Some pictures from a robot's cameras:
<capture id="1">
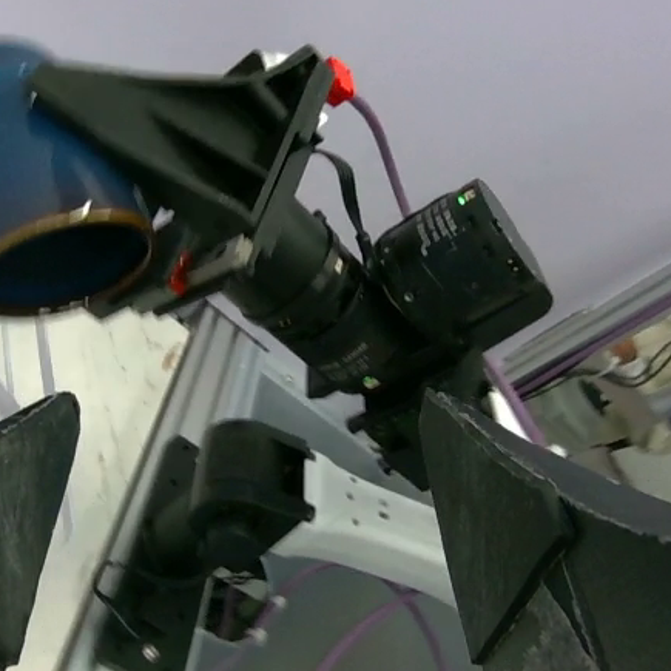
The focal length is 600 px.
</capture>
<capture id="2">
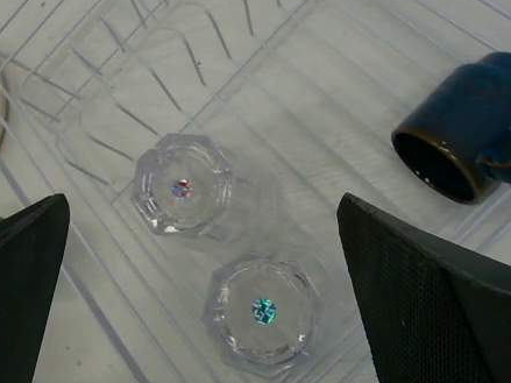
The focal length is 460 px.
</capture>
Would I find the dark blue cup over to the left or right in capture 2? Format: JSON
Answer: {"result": "right"}
